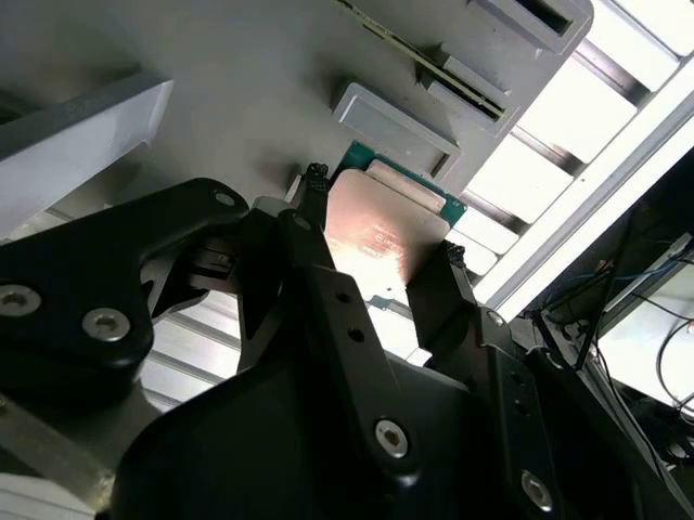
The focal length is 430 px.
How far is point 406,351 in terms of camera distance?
0.282m

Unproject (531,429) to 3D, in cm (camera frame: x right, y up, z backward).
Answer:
(3.4, -3.1, -7.8)

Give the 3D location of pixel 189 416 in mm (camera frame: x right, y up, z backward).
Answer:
(-22, -22, -60)

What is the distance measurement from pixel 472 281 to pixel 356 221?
0.442ft

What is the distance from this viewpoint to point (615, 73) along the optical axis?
0.622ft

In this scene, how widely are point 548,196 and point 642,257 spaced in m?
1.119

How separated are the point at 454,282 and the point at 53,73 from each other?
194mm

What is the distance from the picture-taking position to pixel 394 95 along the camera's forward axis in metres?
0.189

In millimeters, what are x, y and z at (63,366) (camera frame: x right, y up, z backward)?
(-38, -15, -57)

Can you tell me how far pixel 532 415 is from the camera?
82 millimetres

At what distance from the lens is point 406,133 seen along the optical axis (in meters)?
0.187

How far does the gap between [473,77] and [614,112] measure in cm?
8.3

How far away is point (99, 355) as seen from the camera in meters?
0.059

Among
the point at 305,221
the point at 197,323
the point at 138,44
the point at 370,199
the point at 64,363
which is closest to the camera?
the point at 64,363

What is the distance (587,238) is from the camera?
234 millimetres

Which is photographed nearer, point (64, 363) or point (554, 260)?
point (64, 363)

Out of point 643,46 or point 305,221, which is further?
point 643,46

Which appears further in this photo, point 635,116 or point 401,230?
point 635,116

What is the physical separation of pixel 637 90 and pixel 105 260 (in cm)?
22.5

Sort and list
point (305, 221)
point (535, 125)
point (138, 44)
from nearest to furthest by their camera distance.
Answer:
point (305, 221) → point (138, 44) → point (535, 125)

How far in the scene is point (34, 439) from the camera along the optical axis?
0.187ft

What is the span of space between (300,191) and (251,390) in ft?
0.254

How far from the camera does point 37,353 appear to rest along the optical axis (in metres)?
0.056
